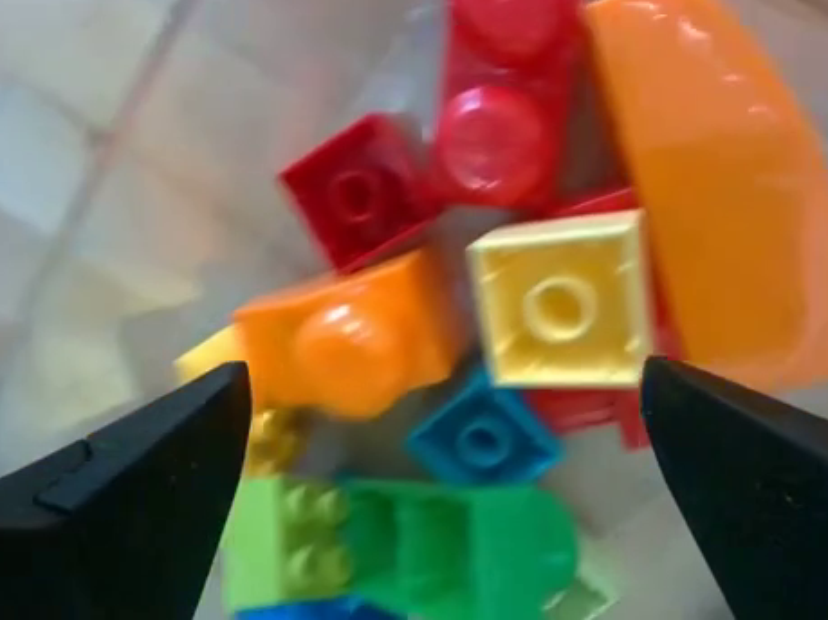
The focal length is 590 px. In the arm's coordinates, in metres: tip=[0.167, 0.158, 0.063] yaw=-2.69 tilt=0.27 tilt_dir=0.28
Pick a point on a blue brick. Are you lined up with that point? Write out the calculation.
Blue brick: at (482, 442)
Going straight down, the gripper lands at: (480, 350)
Gap right in the picture ≈ -0.002 m
Gap up in the picture ≈ -0.039 m
Picture right, in the arm's axes = (cos(yaw), sin(yaw)) = (cos(-2.69), sin(-2.69)) = (-0.900, -0.436)
Picture up, in the arm's axes = (-sin(yaw), cos(yaw)) = (0.436, -0.900)
Move = gap right · picture right + gap up · picture up = -0.002 · (-0.900, -0.436) + (-0.039) · (0.436, -0.900) = (-0.015, 0.036) m
Goal = tip + move = (0.167, 0.158) + (-0.015, 0.036) = (0.152, 0.194) m
Distance to move = √((-0.015)² + 0.036²) = 0.039 m
Lined up (within 0.02 m)? 0.039 ≥ 0.02, so no
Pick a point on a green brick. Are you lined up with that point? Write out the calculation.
Green brick: at (285, 550)
Going straight down, the gripper lands at: (480, 350)
Gap right in the picture ≈ -0.048 m
Gap up in the picture ≈ -0.059 m
Picture right, in the arm's axes = (cos(yaw), sin(yaw)) = (cos(-2.69), sin(-2.69)) = (-0.900, -0.436)
Picture up, in the arm's axes = (-sin(yaw), cos(yaw)) = (0.436, -0.900)
Move = gap right · picture right + gap up · picture up = -0.048 · (-0.900, -0.436) + (-0.059) · (0.436, -0.900) = (0.017, 0.074) m
Goal = tip + move = (0.167, 0.158) + (0.017, 0.074) = (0.184, 0.232) m
Distance to move = √(0.017² + 0.074²) = 0.076 m
Lined up (within 0.02 m)? 0.076 ≥ 0.02, so no
